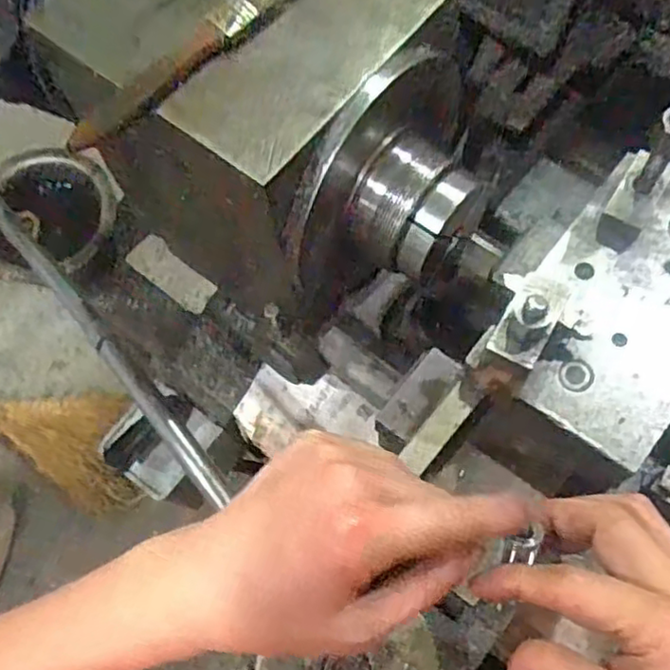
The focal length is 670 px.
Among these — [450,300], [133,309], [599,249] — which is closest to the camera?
[599,249]

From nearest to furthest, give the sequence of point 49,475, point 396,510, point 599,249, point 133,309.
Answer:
point 396,510 → point 599,249 → point 133,309 → point 49,475

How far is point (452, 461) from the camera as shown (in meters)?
0.399

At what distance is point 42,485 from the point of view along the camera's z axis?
4.322 feet

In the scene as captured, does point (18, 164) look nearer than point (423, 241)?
No

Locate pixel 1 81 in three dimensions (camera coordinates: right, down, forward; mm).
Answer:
(-224, -167, 481)

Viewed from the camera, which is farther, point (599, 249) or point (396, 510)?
point (599, 249)

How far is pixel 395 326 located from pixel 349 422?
0.099m

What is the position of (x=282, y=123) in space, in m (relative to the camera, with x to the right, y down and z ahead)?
(-0.025, -0.102, 0.344)

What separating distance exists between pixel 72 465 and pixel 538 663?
4.145 ft

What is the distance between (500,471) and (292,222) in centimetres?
19.3

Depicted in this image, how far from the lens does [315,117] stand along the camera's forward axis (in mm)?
345

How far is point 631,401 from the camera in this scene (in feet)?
1.212

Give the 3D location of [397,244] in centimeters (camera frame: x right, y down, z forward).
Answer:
(3.6, -4.9, 38.3)

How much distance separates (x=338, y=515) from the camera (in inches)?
8.34

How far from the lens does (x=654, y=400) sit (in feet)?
1.205

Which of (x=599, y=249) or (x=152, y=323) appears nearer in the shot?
(x=599, y=249)

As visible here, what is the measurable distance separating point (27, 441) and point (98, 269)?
850 mm

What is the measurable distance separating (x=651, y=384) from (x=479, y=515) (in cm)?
19.6

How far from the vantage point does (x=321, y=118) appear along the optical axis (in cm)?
34.1

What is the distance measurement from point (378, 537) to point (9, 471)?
4.336ft

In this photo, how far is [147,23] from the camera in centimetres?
38.0

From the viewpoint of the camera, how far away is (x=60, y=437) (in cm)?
136.2
